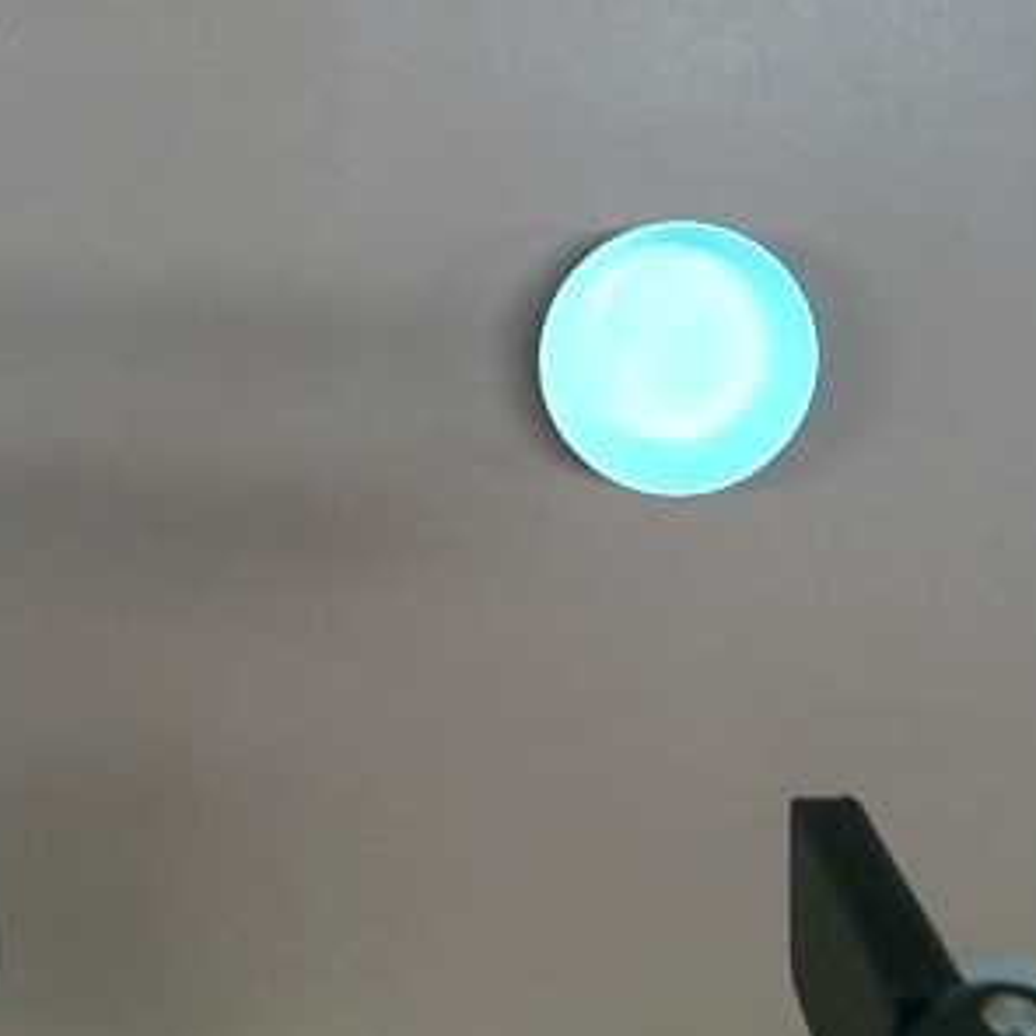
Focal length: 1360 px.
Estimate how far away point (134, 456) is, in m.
0.656
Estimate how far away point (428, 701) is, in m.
0.670
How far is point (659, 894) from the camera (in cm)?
68.2
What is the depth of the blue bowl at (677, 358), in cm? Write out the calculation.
True size ≈ 12.3 cm
Opposite edges: (540, 358), (817, 358)
Size in pixels = 817 − 540 = 277 px
Depth = focal length × true size / size in pixels = 1360 × 12.3 / 277 = 60.4 cm
